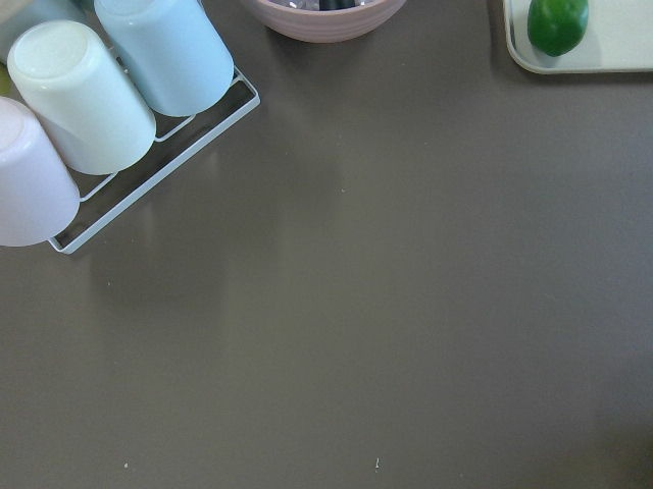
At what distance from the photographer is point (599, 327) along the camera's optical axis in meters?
0.407

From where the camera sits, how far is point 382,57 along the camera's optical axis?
0.453m

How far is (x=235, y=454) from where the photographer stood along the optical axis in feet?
1.283

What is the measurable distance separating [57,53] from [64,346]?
24.5 cm

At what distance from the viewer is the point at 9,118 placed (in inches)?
11.29

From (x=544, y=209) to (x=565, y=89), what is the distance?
0.121 metres

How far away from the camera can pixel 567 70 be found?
1.443 feet

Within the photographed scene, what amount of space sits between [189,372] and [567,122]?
1.340 ft

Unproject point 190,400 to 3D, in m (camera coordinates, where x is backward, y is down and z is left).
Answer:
(-0.399, 0.129, 0.115)

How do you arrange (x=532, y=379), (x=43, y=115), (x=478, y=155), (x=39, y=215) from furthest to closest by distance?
(x=478, y=155) → (x=532, y=379) → (x=39, y=215) → (x=43, y=115)

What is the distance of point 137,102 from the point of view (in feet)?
1.084

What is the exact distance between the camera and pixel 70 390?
401 mm

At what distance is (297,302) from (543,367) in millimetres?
216

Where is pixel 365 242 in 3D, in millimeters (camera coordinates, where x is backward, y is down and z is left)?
(-421, -4, -34)

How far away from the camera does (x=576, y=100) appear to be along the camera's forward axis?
1.457 feet

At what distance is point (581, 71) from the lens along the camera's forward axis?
44.4cm

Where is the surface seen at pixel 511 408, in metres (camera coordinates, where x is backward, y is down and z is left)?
(-0.396, 0.134, -0.154)

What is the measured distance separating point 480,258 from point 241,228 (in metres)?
0.213

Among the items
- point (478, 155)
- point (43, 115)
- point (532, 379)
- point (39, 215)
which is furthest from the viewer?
point (478, 155)

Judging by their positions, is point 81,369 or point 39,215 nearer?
point 39,215

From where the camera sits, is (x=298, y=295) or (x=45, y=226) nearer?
(x=45, y=226)

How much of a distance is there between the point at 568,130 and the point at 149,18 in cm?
36.6
